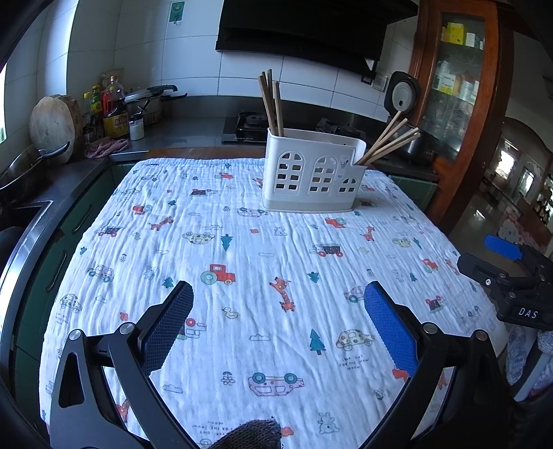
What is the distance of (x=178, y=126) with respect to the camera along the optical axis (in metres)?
0.834

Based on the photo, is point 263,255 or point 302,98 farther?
point 302,98

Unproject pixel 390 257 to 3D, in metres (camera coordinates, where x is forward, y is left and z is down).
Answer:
(0.337, -0.196, 0.061)

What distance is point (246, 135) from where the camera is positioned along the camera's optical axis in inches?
30.86

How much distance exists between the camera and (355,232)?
1.233 feet

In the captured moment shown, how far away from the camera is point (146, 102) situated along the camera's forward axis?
62.0 centimetres

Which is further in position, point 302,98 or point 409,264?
point 302,98

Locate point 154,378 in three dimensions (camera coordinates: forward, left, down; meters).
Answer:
(0.146, 0.127, 0.159)

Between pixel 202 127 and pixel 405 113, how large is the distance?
3.860 ft

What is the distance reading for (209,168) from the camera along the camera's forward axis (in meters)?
0.501

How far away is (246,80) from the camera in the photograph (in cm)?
94.7

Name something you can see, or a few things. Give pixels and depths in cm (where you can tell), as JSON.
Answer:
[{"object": "white cloth", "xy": [242, 248], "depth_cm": 31.0}, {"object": "round wooden cutting board", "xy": [52, 124]}, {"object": "white plastic holder", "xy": [311, 172], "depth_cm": 35.5}]

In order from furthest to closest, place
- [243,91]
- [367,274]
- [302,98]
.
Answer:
[302,98] → [243,91] → [367,274]

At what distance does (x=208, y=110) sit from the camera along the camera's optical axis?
98.7 centimetres

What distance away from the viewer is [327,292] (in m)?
0.269

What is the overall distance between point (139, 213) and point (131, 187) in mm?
114

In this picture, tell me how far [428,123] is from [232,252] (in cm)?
141.6

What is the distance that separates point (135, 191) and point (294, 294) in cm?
39.0
